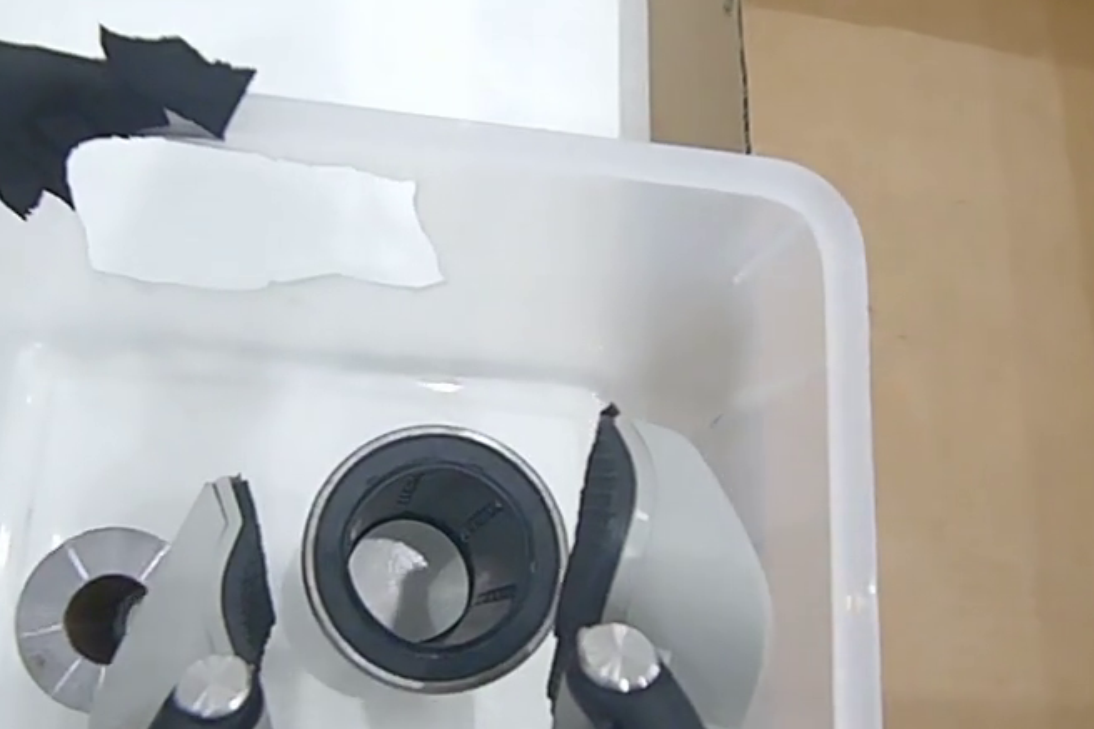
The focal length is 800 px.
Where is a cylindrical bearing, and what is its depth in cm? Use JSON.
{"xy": [489, 549], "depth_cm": 17.2}
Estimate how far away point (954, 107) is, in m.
0.272
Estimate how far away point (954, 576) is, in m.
0.239
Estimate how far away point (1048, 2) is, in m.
0.287
